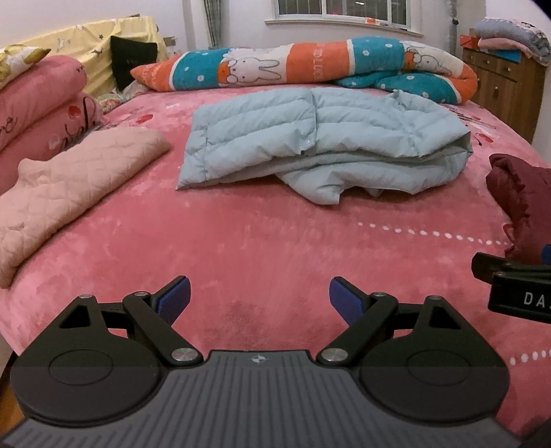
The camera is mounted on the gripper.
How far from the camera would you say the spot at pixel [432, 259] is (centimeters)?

21.5 cm

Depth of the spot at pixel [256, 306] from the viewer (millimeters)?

203 mm

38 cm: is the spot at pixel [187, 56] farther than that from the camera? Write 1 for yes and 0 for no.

1

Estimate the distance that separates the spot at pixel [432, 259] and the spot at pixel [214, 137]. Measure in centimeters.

31.1 cm

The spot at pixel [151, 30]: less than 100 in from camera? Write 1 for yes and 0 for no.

1

